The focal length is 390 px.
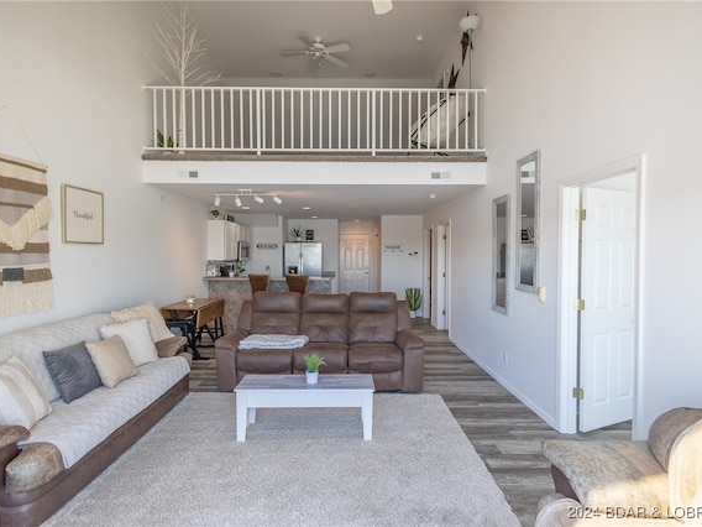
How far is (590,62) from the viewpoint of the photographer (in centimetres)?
271

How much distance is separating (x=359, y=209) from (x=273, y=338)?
4308 mm

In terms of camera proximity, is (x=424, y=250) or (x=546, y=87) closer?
(x=546, y=87)

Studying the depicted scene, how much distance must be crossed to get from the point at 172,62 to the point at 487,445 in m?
5.86

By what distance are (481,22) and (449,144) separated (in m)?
1.49

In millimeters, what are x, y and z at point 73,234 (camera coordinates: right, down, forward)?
(-2484, -260, 3443)

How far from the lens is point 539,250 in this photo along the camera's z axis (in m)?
3.45

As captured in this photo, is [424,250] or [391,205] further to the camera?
[424,250]

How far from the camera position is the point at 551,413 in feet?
10.6

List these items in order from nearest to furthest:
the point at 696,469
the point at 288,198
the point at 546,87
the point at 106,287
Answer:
the point at 696,469 < the point at 546,87 < the point at 106,287 < the point at 288,198

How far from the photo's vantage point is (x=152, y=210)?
4.92 m

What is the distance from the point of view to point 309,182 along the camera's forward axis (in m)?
4.70

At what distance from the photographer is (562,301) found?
3.08 meters

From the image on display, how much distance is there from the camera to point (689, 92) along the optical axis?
1.93 metres

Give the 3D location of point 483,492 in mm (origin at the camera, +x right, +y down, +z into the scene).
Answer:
(788, 1361, 2300)

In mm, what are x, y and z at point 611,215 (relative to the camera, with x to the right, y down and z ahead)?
(2124, -389, 3170)

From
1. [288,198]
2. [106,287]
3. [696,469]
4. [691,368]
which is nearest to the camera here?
[696,469]

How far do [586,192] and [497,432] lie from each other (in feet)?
6.64

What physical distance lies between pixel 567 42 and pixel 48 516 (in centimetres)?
454

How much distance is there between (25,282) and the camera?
9.46ft

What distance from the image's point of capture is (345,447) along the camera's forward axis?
9.33 ft

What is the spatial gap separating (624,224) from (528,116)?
1.28 metres
